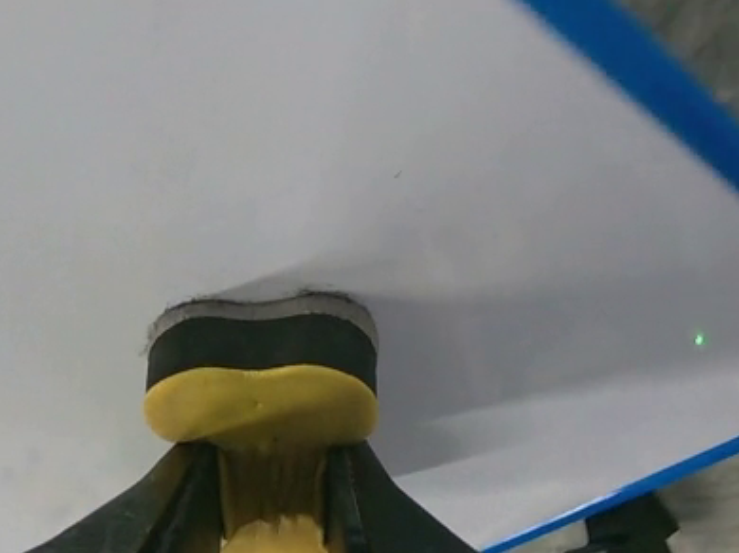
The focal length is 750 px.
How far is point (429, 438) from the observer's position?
15.6 cm

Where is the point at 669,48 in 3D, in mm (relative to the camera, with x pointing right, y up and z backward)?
(62, 47, -166)

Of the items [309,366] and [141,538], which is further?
[309,366]

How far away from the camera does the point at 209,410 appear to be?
0.119 m

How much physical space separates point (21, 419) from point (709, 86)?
0.519 ft

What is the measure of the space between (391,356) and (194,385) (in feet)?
0.125

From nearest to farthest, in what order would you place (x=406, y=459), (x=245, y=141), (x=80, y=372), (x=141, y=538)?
(x=141, y=538) → (x=245, y=141) → (x=80, y=372) → (x=406, y=459)

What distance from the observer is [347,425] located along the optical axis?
12.3 cm

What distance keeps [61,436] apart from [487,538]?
0.366ft

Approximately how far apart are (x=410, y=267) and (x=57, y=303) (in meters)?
0.061

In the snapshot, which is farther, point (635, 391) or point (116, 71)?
point (635, 391)

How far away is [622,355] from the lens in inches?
5.59

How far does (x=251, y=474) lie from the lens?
0.422 feet

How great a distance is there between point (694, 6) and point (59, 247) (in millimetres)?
132

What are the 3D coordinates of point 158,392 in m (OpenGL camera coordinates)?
(-0.035, -0.019, -0.118)

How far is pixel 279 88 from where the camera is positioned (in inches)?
4.03

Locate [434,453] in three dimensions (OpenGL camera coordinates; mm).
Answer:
(14, -38, -160)

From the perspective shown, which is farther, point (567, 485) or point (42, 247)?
point (567, 485)

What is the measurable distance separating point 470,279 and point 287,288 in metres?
0.031

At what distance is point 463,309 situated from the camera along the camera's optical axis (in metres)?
0.131

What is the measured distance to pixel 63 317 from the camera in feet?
0.417

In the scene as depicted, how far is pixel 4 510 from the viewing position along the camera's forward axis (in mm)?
162

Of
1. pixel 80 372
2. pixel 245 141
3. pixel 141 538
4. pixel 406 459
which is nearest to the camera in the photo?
pixel 141 538
